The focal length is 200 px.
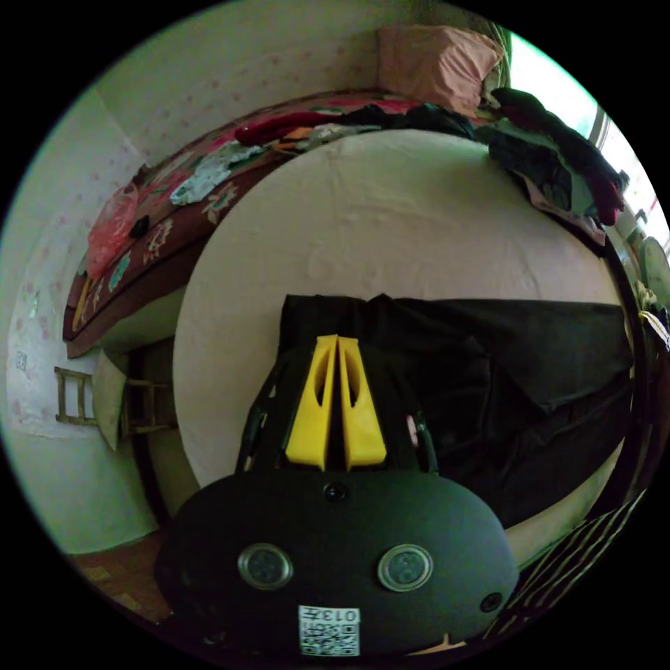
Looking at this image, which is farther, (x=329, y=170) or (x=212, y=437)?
(x=329, y=170)

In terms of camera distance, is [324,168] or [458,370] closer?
[458,370]

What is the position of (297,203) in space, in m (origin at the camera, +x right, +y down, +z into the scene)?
(-0.070, -0.230, 0.282)

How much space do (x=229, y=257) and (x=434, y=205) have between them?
0.338 m

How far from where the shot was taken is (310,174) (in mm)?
306

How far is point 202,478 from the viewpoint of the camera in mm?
188

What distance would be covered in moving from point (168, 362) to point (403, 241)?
5.611ft

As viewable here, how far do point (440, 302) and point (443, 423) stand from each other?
13.3cm

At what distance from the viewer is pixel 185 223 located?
1.377 feet

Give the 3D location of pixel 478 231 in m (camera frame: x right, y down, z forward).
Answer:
(0.215, -0.165, 0.228)

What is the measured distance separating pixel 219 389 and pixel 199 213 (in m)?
0.545

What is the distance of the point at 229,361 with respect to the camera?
223 mm

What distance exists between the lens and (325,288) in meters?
0.230

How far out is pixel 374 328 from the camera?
203 mm

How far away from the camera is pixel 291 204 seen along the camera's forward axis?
28.3 centimetres

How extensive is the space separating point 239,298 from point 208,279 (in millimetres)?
84

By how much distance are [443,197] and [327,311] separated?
28.9 centimetres

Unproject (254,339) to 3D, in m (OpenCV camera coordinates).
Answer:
(-0.103, 0.001, 0.225)

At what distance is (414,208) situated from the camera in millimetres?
250

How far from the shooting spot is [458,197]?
0.250 metres
